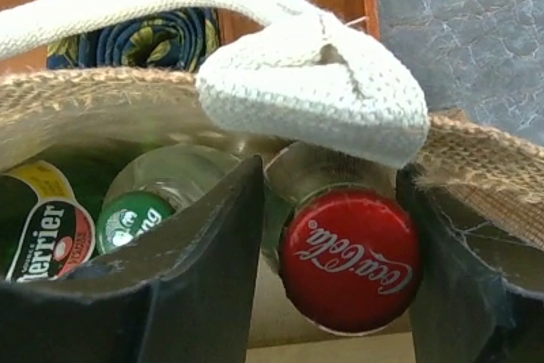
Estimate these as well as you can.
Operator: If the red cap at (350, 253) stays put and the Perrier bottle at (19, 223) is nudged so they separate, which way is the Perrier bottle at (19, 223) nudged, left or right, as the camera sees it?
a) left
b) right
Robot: a
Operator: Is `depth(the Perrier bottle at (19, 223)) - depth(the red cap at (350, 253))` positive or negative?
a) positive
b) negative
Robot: a
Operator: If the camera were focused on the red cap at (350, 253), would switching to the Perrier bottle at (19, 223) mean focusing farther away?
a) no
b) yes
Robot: b
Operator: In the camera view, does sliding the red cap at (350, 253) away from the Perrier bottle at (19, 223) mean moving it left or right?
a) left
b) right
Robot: b
